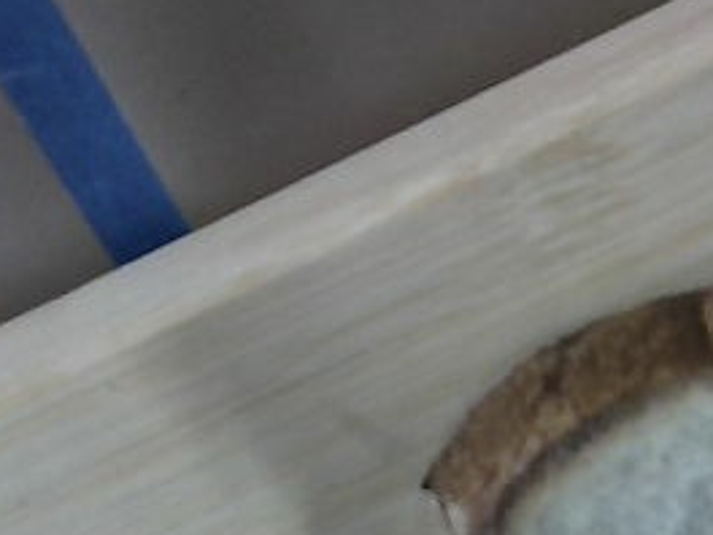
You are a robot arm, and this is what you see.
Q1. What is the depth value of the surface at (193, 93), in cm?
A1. around 14.1 centimetres

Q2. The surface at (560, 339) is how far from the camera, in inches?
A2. around 5.7 inches

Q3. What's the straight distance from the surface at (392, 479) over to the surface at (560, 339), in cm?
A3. around 2.6 centimetres

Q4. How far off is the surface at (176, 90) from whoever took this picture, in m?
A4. around 0.141 metres

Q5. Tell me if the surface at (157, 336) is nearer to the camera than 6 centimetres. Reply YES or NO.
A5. NO

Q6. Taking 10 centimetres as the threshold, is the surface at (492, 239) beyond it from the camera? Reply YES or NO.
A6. YES

